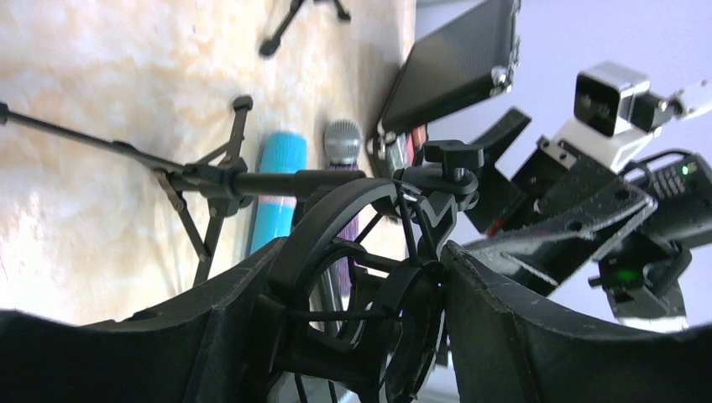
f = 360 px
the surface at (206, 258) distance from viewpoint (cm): 28
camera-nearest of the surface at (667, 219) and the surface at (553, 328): surface at (553, 328)
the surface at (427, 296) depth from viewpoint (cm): 13
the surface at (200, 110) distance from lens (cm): 29
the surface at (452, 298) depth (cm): 12
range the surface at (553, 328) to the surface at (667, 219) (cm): 29
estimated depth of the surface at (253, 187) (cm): 23
